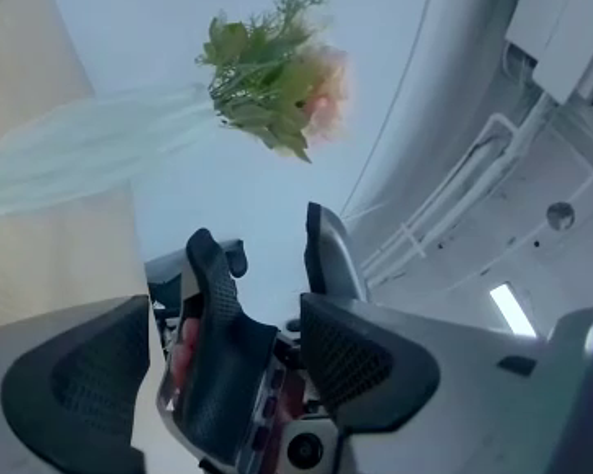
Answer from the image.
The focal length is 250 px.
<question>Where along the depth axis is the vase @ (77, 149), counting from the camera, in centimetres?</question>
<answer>10.5 centimetres</answer>
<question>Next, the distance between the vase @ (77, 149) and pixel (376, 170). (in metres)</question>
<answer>1.970 metres</answer>
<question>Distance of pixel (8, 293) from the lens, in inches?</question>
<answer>4.4 inches</answer>
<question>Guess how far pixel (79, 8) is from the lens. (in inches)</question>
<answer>9.4 inches</answer>
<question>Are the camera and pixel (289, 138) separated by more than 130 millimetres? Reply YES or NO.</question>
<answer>YES</answer>
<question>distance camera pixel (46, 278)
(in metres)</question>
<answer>0.167 metres</answer>
